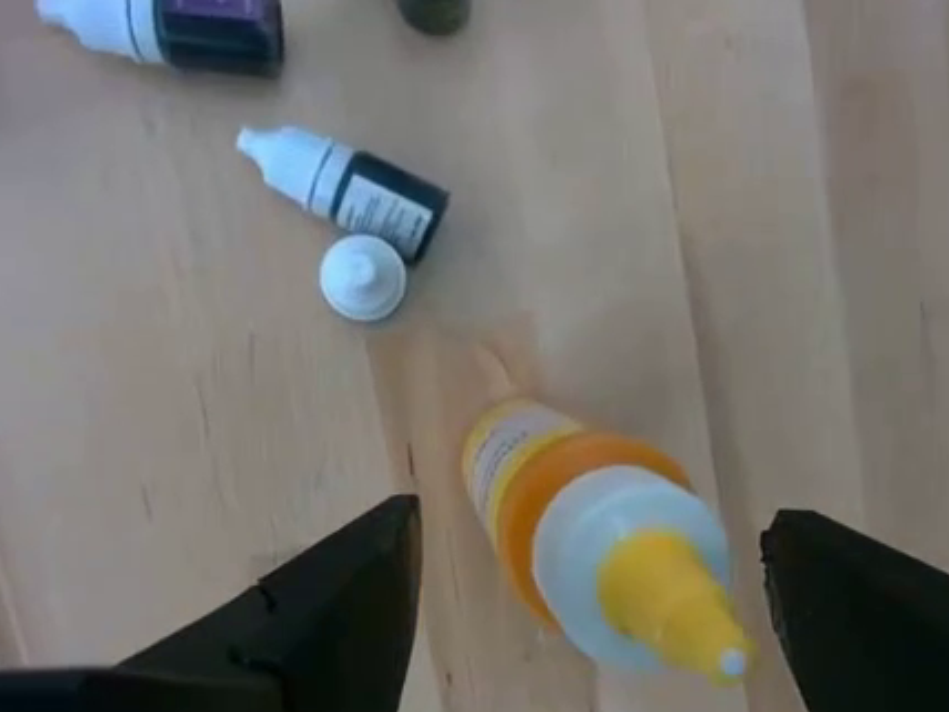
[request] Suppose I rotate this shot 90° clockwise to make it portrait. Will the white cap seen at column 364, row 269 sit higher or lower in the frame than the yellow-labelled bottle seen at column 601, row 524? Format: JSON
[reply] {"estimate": "higher"}
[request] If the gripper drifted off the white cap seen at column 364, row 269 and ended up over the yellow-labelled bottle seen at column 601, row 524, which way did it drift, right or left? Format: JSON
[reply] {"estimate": "right"}
